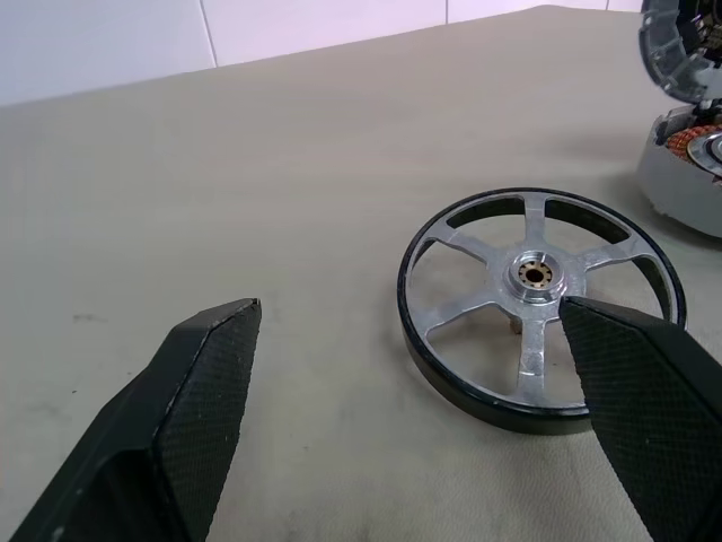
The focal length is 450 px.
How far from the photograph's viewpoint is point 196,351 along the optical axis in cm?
6.9

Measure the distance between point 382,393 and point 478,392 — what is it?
32 millimetres

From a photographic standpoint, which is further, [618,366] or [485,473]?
[485,473]

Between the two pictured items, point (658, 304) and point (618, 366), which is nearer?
point (618, 366)

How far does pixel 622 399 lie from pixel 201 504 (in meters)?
0.072

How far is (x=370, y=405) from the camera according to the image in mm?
134

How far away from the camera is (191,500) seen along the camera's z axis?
6.4 cm

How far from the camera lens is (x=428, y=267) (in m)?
0.184

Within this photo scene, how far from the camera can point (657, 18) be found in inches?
6.29

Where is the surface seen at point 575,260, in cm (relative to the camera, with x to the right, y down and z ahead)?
(6.1, -0.3, 13.1)

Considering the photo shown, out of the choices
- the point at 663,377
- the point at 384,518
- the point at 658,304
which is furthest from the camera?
the point at 658,304

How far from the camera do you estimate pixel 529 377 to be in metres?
0.117

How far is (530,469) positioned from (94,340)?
0.159 meters

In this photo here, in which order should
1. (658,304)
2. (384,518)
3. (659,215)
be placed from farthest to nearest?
(659,215), (658,304), (384,518)

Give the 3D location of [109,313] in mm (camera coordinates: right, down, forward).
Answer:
(-105, 18, 181)

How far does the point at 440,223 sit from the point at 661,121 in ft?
0.426

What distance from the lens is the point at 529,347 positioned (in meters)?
0.121

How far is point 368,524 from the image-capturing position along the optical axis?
10.8cm

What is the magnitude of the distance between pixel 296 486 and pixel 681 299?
11.6 centimetres

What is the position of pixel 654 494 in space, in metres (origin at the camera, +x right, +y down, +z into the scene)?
(0.045, 0.035, 0.070)

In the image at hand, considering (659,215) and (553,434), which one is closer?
(553,434)

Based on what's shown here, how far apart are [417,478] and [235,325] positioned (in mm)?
65

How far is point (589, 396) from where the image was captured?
0.300 ft
